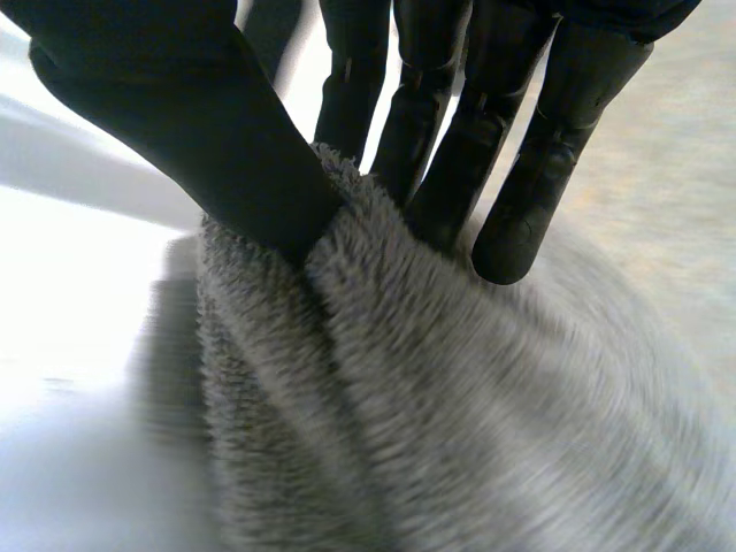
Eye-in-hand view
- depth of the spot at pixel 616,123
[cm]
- approx. 69.5 centimetres
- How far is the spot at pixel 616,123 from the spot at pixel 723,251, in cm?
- approx. 24.9 centimetres
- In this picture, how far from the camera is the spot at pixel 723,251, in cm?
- approx. 56.5 centimetres
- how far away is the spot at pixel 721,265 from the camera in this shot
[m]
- approx. 0.564 metres
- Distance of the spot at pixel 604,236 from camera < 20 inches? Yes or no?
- no
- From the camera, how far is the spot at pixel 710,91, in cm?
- approx. 61.1 centimetres
